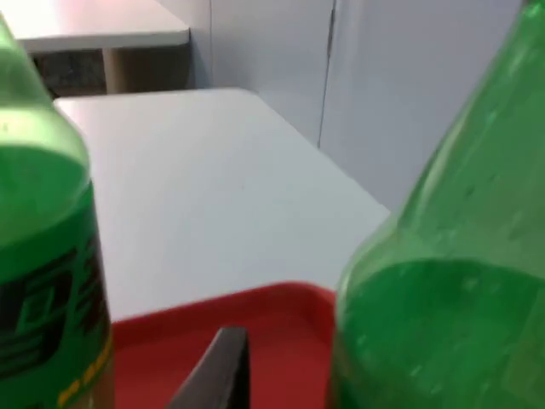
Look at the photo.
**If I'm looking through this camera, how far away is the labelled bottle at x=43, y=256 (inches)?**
Around 4.9 in

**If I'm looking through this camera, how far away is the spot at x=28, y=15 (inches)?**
Around 38.3 in

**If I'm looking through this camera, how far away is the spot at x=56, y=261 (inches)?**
Around 5.1 in

